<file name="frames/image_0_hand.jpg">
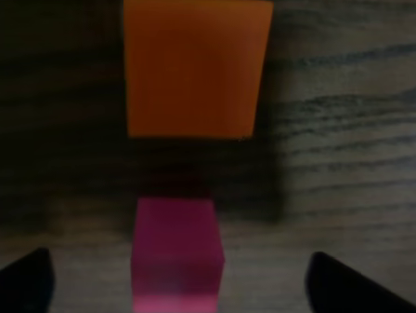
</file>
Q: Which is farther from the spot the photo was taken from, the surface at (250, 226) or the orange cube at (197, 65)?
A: surface at (250, 226)
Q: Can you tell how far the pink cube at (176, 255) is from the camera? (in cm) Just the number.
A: 8.1
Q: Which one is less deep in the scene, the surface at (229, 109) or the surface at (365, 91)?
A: surface at (229, 109)
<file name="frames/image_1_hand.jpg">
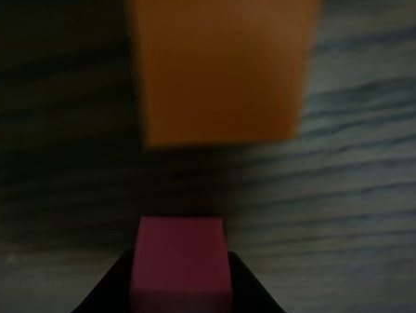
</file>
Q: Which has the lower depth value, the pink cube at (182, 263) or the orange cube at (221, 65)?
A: orange cube
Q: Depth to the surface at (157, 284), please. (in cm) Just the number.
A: 7.3
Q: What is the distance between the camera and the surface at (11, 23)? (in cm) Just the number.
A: 6.3
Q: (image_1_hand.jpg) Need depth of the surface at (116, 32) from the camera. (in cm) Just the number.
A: 6.6
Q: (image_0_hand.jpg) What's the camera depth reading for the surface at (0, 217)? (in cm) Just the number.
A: 9.7
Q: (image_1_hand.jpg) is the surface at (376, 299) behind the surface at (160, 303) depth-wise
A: Yes
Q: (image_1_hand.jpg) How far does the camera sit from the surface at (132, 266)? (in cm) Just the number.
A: 8.3
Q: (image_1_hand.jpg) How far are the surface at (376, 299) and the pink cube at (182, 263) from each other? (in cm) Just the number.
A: 8.6
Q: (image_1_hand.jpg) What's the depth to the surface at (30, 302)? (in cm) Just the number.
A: 11.2
